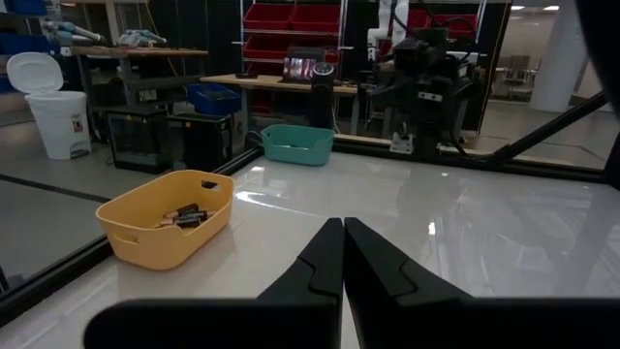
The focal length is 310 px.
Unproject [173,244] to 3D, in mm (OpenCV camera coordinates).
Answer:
(-147, 72, 332)

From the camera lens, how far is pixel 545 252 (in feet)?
1.338

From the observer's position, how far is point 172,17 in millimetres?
4051

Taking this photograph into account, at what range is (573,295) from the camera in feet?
1.099

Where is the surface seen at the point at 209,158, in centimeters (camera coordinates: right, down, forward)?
(-84.2, -15.5, 257.7)

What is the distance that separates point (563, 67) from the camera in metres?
4.459

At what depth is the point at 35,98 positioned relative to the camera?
2.773 m

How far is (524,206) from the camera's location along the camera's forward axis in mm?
530

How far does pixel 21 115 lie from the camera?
12.345 ft

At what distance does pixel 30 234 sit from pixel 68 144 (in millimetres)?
1448

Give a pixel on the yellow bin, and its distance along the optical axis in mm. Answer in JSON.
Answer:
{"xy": [186, 217], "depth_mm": 425}

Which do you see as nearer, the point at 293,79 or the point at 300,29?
the point at 293,79

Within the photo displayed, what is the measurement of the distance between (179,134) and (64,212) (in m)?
1.012

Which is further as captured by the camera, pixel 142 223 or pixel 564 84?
pixel 564 84

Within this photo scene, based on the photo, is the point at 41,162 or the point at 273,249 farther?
the point at 41,162

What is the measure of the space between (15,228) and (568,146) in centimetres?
496.4

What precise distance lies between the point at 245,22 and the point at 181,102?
1.214m

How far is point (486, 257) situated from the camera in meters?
0.393
